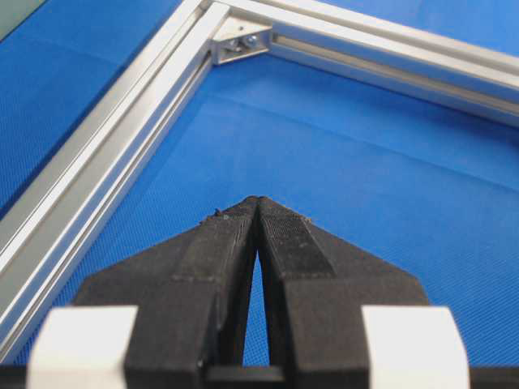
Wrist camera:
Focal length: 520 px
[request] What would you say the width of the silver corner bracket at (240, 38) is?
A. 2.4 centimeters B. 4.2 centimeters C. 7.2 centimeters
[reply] A
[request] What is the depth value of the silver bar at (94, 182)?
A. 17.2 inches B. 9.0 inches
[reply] B
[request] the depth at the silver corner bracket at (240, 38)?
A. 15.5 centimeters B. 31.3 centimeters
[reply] B
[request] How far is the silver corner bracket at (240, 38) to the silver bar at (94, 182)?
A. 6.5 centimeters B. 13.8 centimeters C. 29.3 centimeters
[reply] B
